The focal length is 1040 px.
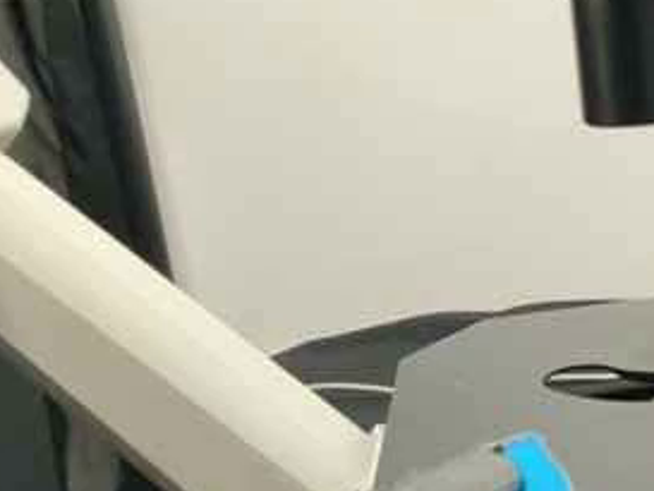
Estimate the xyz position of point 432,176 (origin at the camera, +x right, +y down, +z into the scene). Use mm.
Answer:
(101, -67, 1007)

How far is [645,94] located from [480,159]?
0.74m

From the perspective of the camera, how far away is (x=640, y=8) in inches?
9.95

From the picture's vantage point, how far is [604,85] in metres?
0.26

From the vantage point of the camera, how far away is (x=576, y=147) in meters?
0.97

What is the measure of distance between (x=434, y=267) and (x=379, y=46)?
0.21 m

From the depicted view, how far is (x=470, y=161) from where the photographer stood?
99.6 cm

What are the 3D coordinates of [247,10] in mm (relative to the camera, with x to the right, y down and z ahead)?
(-72, -219, 1017)

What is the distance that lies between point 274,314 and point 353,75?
0.832 feet

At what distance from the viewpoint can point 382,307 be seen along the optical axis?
104.5cm

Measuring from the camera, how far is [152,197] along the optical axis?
1063 millimetres

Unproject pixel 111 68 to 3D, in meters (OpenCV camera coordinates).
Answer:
(-0.201, -0.165, 1.028)

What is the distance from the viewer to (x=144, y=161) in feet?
3.46

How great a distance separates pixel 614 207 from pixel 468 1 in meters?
0.23

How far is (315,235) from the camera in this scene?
104.6 centimetres

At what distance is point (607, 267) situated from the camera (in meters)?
0.99
